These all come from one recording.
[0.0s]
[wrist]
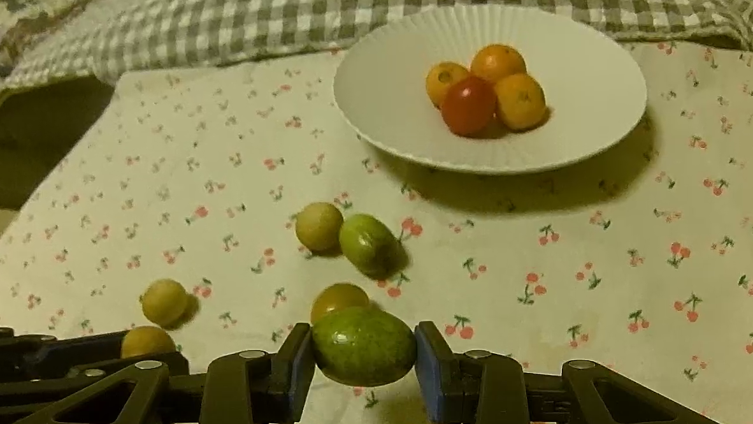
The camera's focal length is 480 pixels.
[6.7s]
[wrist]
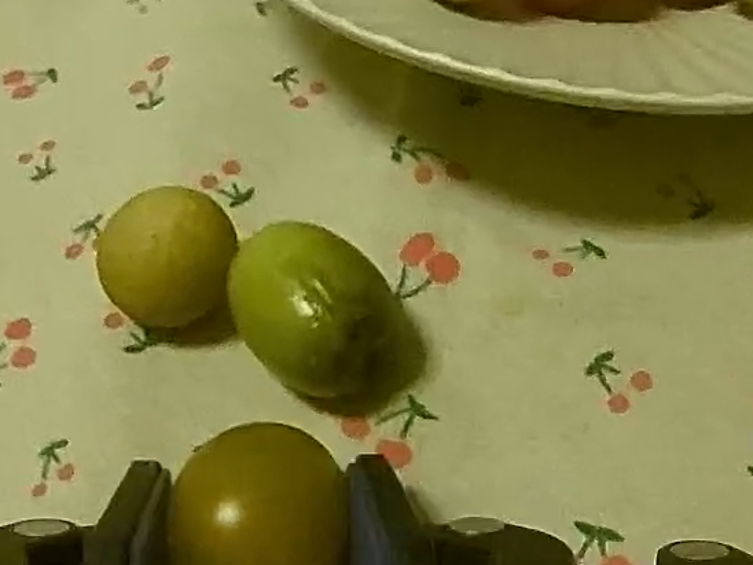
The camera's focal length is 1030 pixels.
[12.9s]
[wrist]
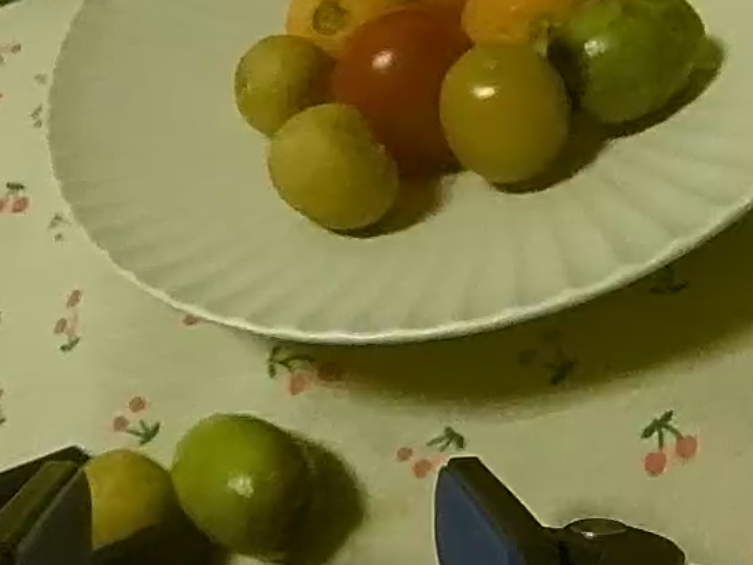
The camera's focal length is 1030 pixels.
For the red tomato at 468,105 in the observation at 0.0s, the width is 3.4 centimetres.
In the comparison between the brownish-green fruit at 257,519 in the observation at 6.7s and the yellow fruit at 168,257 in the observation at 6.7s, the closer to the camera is the brownish-green fruit.
